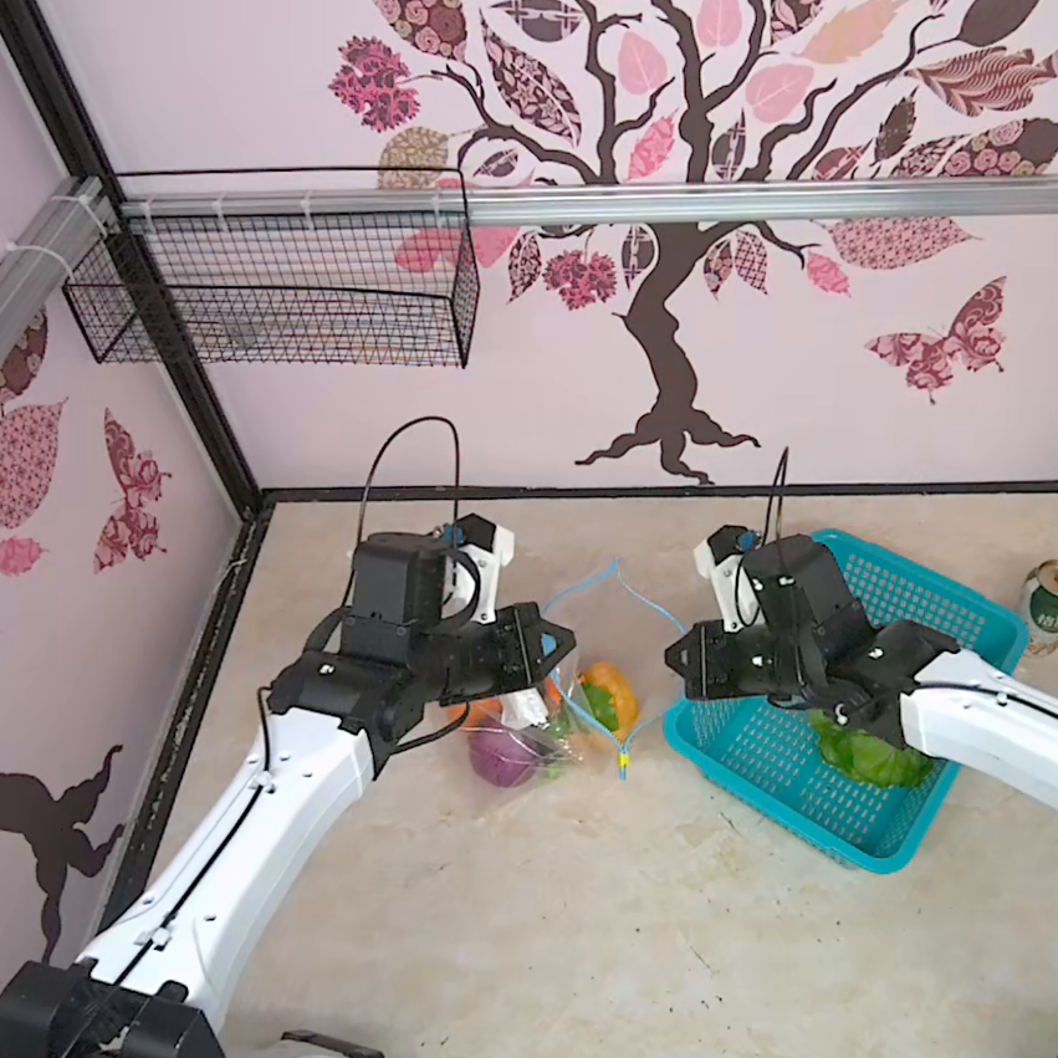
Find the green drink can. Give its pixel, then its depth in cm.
(1053, 593), 98.6 cm
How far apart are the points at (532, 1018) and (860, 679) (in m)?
0.47
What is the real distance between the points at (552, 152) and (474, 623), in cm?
52.3
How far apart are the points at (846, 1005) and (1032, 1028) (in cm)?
16.6
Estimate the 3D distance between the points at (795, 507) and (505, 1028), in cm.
72.7
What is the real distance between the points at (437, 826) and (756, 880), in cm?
33.4
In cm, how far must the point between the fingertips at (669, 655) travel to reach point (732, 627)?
10.3
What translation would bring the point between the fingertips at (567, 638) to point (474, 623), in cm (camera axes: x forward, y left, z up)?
-10.8, 6.3, 1.9
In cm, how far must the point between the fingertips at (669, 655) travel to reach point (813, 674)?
21.9
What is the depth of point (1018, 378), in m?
1.16
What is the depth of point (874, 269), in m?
1.04
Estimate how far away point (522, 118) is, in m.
0.90
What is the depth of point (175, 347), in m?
1.05
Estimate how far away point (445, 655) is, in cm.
67.0
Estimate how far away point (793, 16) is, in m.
0.83
